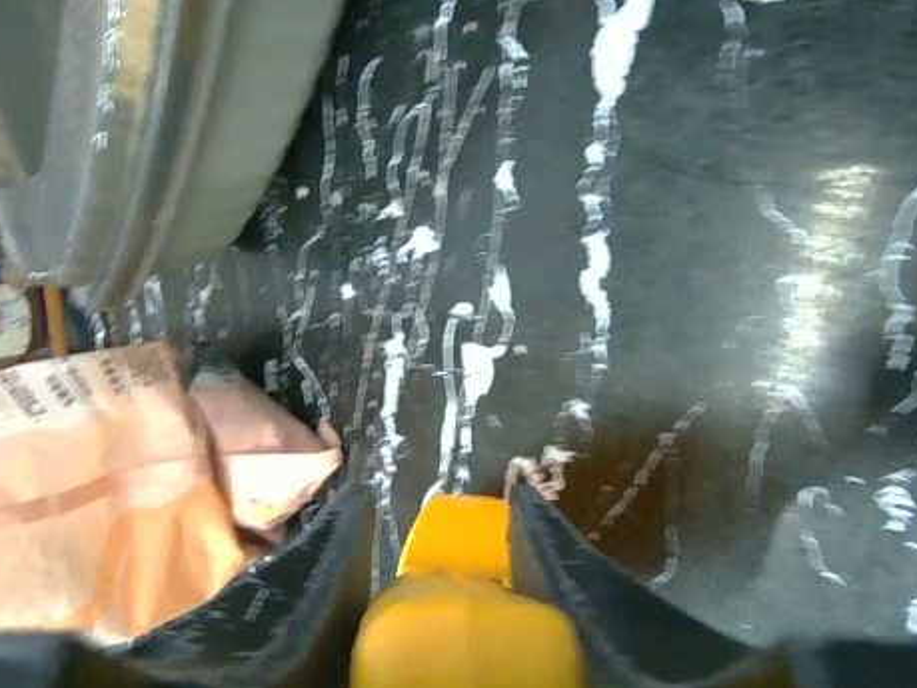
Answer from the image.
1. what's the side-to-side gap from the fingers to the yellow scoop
Right 0.3 cm.
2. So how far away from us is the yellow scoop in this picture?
8.3 cm.
